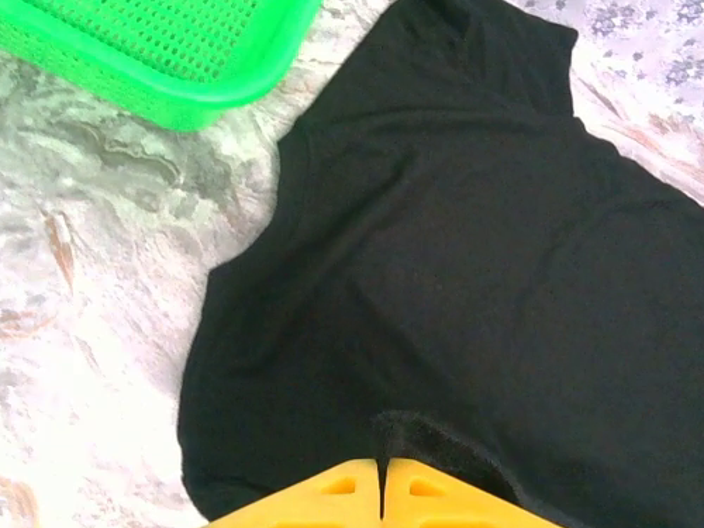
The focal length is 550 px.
Q: Pick the farther one: the large plain black fabric t-shirt at (507, 300) or the bright green perforated plastic basket at (199, 95). Tell me briefly.
A: The large plain black fabric t-shirt, I'd say.
Q: Pick the farther one: point (83, 459) or point (499, 124). Tell me briefly.
A: Point (499, 124), I'd say.
Q: Pick the farther one: point (42, 406) or point (376, 289). Tell me briefly.
A: Point (376, 289), I'd say.
Q: Pick the farther one: point (432, 203) or point (148, 454). Tell me briefly.
A: Point (432, 203), I'd say.
Q: From the camera, how far is point (696, 434) in centimeters? Tell me briefly.
A: 50.5cm from the camera.
